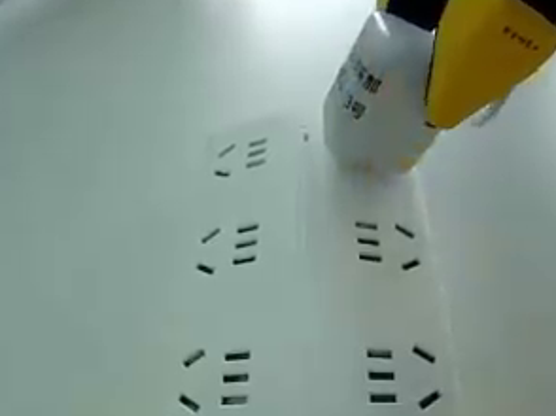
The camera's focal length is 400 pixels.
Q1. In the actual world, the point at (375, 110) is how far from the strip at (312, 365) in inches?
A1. 3.2 inches.

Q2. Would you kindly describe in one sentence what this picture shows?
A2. The picture shows a white object with groups of dark socket-like slots on a pale surface, with a white part bearing dark markings and a yellow part at the upper right.

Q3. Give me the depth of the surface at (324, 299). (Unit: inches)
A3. 4.4 inches.

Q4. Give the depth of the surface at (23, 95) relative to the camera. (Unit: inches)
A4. 12.1 inches.

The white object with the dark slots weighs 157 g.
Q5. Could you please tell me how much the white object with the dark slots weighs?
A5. It weighs 157 g.

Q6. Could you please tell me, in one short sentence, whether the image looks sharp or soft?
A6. The image looks rather soft and slightly blurry.

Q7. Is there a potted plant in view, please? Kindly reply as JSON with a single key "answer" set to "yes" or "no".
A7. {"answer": "no"}

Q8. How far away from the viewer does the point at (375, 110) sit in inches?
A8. 5.0 inches.

